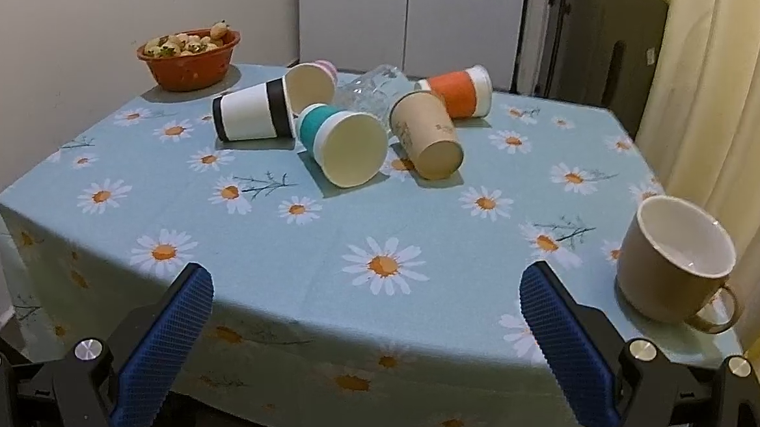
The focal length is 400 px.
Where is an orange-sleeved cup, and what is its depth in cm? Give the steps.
Position in the image: (464, 90)
Endpoints: (451, 72), (463, 118)
Apparent size = sqrt((463 - 451)^2 + (118 - 72)^2) = 48 px
Actual size: about 6.2 cm
Depth = focal length * actual size / apparent size = 400 * 6.2 / 48 = 51.7 cm
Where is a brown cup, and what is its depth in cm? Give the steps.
Position in the image: (420, 119)
Endpoints: (405, 148), (451, 121)
Apparent size = sqrt((451 - 405)^2 + (148 - 121)^2) = 53 px
Actual size: about 5.6 cm
Depth = focal length * actual size / apparent size = 400 * 5.6 / 53 = 42.3 cm
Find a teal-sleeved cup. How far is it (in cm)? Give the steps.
Position in the image: (344, 143)
Endpoints: (314, 160), (374, 117)
Apparent size = sqrt((374 - 314)^2 + (160 - 117)^2) = 74 px
Actual size: about 7.1 cm
Depth = focal length * actual size / apparent size = 400 * 7.1 / 74 = 38.4 cm
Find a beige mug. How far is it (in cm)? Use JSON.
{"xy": [659, 251], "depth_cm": 21.4}
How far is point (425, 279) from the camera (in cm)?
29.3
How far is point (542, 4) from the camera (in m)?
1.35
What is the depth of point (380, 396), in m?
0.28
